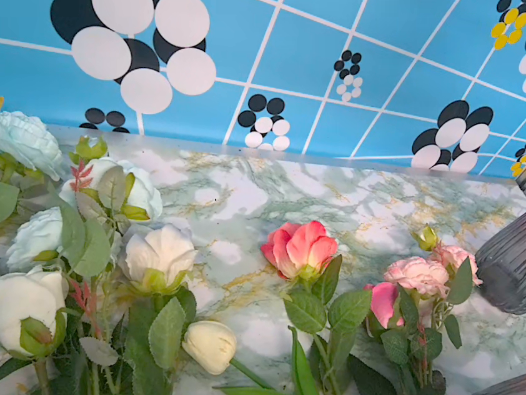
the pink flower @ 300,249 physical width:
6 cm
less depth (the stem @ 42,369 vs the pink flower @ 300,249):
the stem
